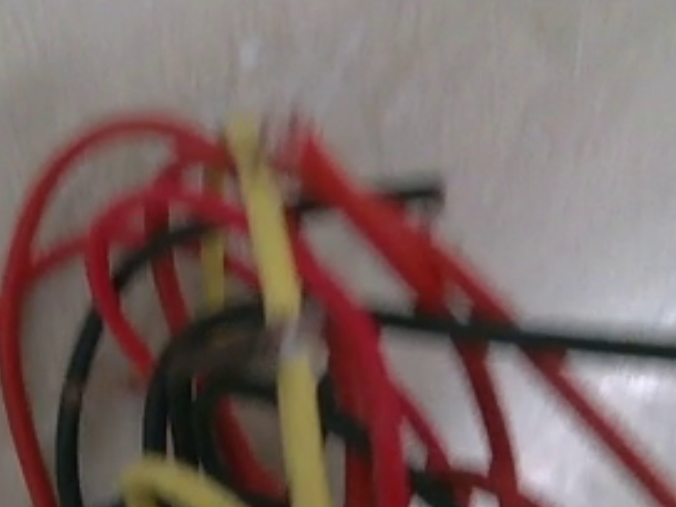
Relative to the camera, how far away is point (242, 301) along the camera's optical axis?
0.453 ft

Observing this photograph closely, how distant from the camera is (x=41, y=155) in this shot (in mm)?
141

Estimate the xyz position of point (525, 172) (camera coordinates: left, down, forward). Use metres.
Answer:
(-0.029, -0.013, 0.156)

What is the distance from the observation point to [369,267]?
0.496ft

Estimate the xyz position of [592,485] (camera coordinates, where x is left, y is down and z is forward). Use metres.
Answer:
(-0.041, 0.038, 0.160)

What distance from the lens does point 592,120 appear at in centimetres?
15.8

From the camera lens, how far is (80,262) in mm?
142

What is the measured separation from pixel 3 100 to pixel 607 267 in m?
0.097

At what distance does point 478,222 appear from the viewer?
0.508ft

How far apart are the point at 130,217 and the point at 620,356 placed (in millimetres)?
80

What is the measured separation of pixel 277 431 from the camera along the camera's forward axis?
0.483 feet

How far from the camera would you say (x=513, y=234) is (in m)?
0.156

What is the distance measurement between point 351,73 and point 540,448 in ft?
0.219

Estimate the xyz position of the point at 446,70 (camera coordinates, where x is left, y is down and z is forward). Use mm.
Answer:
(-16, -28, 153)

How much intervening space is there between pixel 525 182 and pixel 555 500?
52 millimetres

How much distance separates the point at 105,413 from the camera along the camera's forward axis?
14.4cm

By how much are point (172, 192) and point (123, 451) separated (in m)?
0.040
